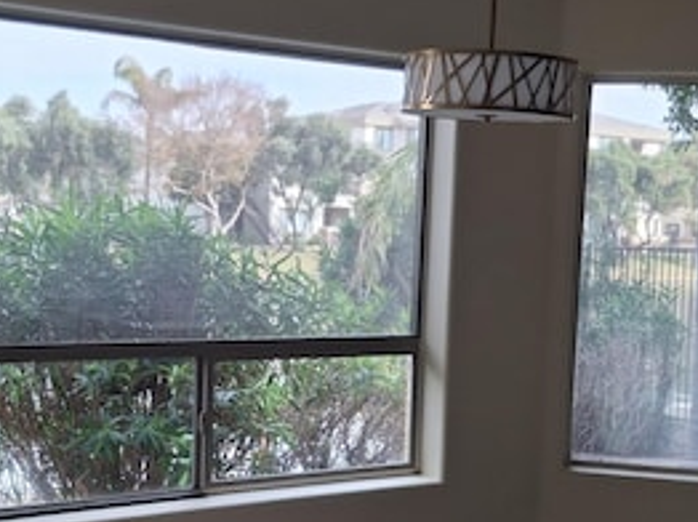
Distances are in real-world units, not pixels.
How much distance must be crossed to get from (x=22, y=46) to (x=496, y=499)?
2371 mm

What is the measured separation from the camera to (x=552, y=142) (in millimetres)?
4746

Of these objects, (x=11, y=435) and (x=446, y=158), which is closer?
(x=11, y=435)

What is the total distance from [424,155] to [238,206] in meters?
0.81

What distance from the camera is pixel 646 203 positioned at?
4.77m

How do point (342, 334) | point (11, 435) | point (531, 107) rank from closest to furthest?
point (531, 107) < point (11, 435) < point (342, 334)

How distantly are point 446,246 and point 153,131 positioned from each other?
1174 millimetres

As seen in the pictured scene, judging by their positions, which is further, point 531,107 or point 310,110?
point 310,110

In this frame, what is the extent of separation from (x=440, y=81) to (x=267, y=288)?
1636 mm

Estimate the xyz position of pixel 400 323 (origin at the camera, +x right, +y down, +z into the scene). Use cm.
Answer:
(19, 23, 459)

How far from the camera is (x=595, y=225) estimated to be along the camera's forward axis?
4.79m

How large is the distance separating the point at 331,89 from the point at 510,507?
170 centimetres

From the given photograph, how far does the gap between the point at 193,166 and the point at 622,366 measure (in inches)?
72.8

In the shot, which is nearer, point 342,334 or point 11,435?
point 11,435

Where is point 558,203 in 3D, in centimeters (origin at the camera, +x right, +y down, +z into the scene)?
(78, -21, 476)

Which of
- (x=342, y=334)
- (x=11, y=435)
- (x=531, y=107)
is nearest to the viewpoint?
(x=531, y=107)

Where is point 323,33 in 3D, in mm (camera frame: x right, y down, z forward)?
(-87, -746, 4211)

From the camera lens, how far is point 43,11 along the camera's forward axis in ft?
12.1

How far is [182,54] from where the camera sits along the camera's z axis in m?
4.02

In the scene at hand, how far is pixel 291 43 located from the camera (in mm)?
4190

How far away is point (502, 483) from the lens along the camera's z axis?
4712mm

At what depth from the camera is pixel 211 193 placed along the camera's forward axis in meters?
4.11

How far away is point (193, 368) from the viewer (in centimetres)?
406
